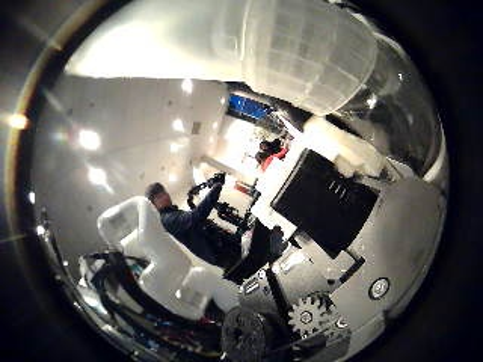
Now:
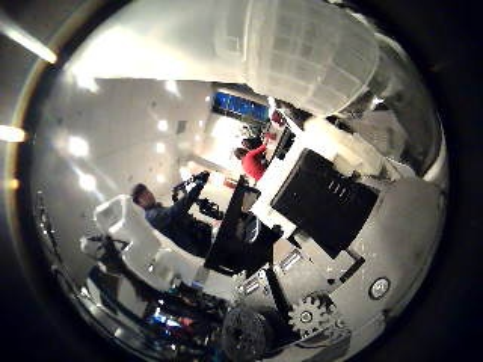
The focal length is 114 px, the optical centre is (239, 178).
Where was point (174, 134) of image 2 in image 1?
[188, 135]
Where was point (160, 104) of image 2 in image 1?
[176, 104]
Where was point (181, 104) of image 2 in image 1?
[197, 105]
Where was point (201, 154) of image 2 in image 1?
[214, 156]
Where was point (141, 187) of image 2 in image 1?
[157, 187]
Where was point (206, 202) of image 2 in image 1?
[225, 207]
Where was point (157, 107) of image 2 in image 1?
[173, 106]
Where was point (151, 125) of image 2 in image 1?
[166, 124]
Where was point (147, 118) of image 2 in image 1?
[162, 116]
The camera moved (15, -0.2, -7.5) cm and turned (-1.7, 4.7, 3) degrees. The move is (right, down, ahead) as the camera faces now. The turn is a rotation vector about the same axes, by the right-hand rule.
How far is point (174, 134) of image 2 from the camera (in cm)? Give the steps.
In image 1: (188, 135)
Lens distortion: too large to triangulate
Depth by eye ≈ 438.5 cm
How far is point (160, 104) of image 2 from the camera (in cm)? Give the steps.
In image 1: (176, 104)
Lens distortion: too large to triangulate
Depth by eye ≈ 302.3 cm
